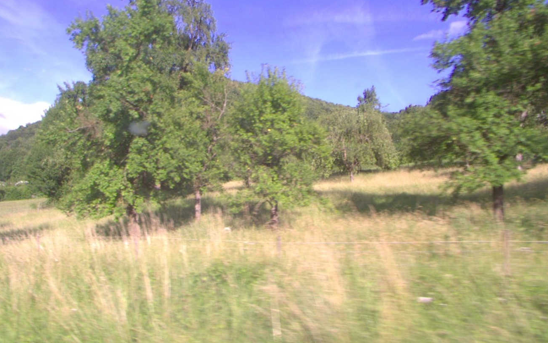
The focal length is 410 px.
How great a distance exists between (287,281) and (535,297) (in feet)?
10.7

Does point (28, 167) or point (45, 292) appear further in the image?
point (28, 167)

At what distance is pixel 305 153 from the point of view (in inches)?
663

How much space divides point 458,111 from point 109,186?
11204mm

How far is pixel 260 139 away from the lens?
14661 mm

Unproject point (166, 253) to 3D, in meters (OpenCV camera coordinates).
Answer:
(-2.12, 1.55, 7.91)

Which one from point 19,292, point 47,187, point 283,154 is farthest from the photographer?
point 47,187

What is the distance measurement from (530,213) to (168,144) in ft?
36.9

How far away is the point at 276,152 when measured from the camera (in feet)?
50.5

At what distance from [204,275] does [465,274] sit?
425 cm

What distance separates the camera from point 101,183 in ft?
45.8

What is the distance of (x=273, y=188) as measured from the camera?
14.6 meters

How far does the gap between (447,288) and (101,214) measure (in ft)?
37.9

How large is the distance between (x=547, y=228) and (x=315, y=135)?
853 centimetres

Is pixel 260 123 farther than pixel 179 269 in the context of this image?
Yes

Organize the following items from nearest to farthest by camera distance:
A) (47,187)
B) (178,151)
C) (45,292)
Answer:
(45,292)
(178,151)
(47,187)

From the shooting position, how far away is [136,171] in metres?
13.4

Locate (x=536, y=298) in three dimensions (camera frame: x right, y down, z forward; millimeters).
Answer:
(3083, 1451, 5062)

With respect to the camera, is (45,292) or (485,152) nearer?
(45,292)

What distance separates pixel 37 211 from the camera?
44.8m

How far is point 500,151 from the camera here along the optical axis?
1241cm

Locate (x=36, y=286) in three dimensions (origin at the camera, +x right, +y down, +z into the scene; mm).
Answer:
(-4528, 2093, 7415)

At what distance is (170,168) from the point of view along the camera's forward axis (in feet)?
44.5
